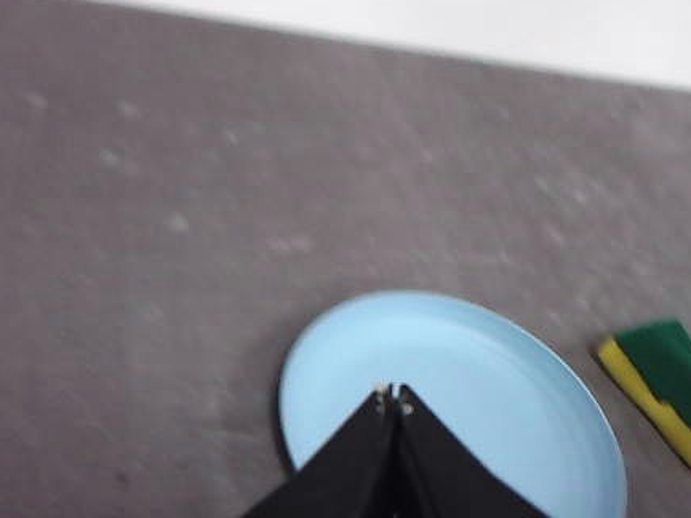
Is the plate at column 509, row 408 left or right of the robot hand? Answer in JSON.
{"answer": "right"}
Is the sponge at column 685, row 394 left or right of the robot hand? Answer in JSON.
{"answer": "right"}
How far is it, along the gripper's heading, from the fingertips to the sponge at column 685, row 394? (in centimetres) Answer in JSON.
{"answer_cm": 29.3}
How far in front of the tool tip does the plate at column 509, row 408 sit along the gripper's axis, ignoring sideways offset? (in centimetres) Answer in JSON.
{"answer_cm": 27.1}
